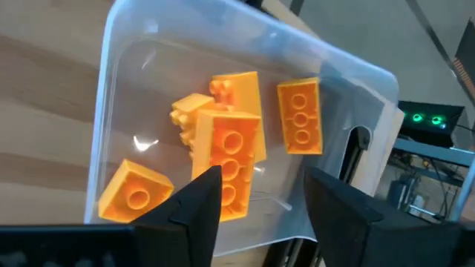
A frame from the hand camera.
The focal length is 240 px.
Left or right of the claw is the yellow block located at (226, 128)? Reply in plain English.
Left, I think.

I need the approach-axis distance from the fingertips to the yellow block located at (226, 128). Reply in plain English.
The yellow block located at (226, 128): 0.025 metres.

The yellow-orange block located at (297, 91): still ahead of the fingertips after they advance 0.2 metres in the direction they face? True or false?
False

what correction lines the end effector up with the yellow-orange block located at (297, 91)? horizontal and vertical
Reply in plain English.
Correction is 0.036 metres right and 0.018 metres up.

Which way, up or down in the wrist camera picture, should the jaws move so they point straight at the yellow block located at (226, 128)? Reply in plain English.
Go up to aim at the yellow block located at (226, 128).

